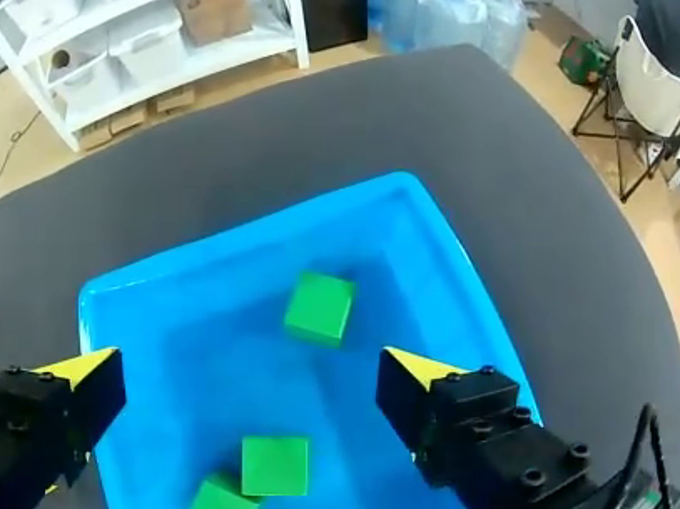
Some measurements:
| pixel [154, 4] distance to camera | 1.10 m |
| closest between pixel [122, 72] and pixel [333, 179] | Pixel [333, 179] |
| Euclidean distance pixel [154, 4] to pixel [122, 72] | 0.36 m |
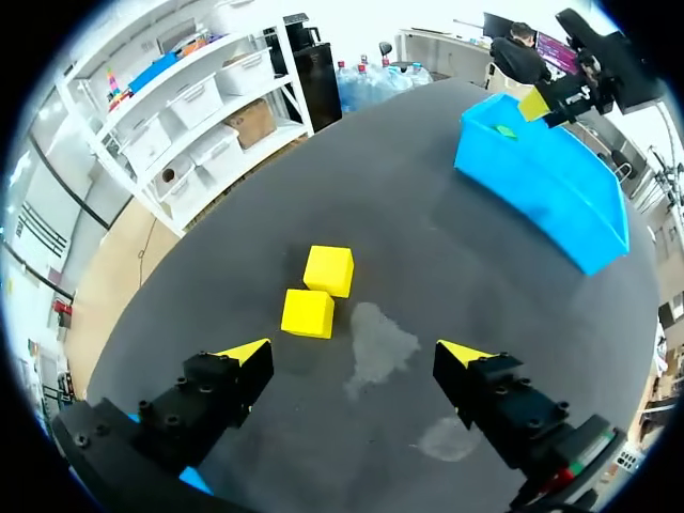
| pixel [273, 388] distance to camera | 0.15 m |
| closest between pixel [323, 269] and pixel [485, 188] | Pixel [323, 269] |
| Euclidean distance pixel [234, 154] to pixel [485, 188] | 1.37 m |
